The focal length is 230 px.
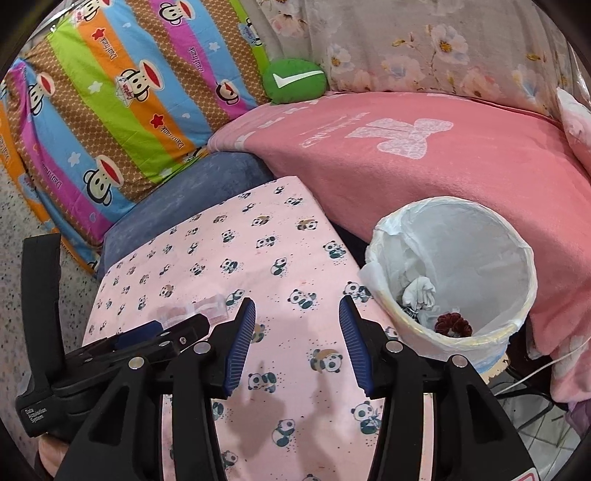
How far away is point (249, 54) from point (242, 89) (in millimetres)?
223

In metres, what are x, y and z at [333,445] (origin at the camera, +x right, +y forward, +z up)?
(0.034, 0.153, -0.182)

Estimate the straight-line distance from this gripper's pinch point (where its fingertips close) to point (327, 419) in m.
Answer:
0.137

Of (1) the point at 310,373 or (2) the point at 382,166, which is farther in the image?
(2) the point at 382,166

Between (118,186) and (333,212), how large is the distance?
2.965 feet

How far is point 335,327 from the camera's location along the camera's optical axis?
0.795 ft

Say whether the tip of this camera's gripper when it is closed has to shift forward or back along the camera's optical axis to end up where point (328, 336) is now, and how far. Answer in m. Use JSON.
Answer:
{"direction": "forward", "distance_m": 0.109}

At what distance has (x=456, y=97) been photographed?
22.71 inches

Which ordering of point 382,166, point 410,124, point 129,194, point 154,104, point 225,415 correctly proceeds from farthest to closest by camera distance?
point 129,194, point 154,104, point 410,124, point 382,166, point 225,415

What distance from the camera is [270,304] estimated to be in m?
0.292

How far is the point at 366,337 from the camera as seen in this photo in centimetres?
8.6

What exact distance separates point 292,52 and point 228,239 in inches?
47.19

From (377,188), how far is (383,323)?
0.292 metres

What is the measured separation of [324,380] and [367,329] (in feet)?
0.491

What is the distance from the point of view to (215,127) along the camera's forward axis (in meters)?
0.969

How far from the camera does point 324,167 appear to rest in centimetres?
51.3

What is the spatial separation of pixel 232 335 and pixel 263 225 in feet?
1.118

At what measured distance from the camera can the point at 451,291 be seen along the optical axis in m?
0.390

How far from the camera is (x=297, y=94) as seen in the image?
3.315ft

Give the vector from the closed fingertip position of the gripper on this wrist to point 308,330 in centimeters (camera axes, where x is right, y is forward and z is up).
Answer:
(1.3, 12.1, -5.6)

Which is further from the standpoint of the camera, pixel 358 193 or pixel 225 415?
pixel 358 193

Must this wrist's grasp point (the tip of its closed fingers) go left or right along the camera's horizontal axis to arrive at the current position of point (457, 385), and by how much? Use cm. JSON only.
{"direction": "right", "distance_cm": 5.2}

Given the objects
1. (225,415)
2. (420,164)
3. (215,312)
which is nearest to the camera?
(225,415)

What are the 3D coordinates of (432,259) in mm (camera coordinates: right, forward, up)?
(258, 382, -20)

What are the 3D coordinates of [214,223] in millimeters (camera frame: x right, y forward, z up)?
(-180, 477, 57)

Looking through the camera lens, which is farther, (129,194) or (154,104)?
(129,194)

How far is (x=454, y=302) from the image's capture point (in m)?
0.386
